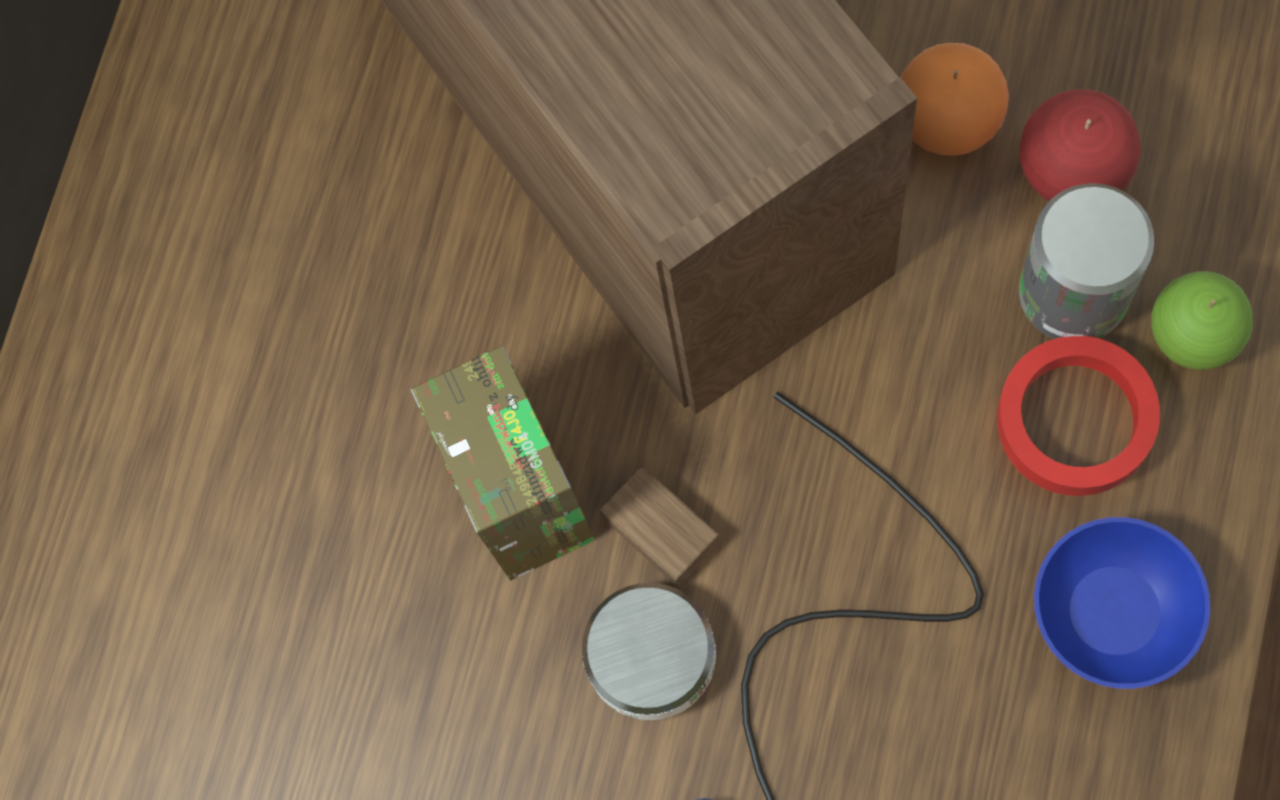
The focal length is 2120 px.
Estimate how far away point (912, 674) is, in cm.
136.8
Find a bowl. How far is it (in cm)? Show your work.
Pixel: (1122, 602)
Edges: (1034, 602), (1209, 602)
Apparent span = 1209 - 1034 = 175 px
True span ~ 10.9 cm
Distance = focal length * true span / apparent span = 2120 * 10.9 / 175 = 132.0 cm
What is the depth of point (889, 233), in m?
1.350
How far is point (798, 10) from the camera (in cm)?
118.1
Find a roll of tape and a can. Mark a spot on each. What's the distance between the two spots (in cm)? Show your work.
Roll of tape: at (1101, 362), depth ~ 139.6 cm
Can: at (1085, 261), depth ~ 132.1 cm
Gap across the image ~ 6.7 cm
Depth gap = 139.6 - 132.1 = 7.5 cm
Distance = sqrt(gap across the image**2 + depth gap**2) = sqrt(6.7**2 + 7.5**2) = 10.1 cm
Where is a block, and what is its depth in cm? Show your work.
Pixel: (659, 526)
Edges: (619, 489), (699, 562)
Apparent span = sqrt((699 - 619)**2 + (562 - 489)**2) = 108 px
True span ~ 7.2 cm
Distance = focal length * true span / apparent span = 2120 * 7.2 / 108 = 141.3 cm
